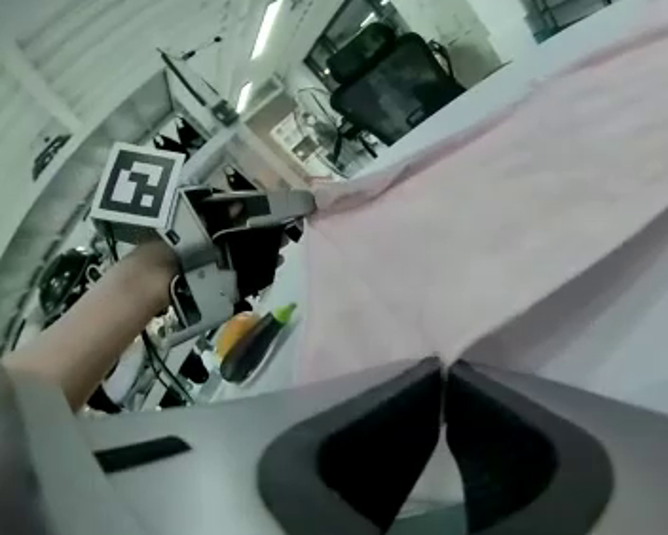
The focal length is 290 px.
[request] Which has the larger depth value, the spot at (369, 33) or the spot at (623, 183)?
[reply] The spot at (369, 33).
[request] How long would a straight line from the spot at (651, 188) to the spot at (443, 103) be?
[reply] 119.3 centimeters.
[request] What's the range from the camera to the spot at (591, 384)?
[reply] 9.2 centimeters.
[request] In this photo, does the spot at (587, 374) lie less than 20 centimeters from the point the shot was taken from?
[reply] Yep.
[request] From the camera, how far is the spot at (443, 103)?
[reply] 104.2 centimeters.
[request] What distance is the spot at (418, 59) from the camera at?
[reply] 101.4 centimeters.
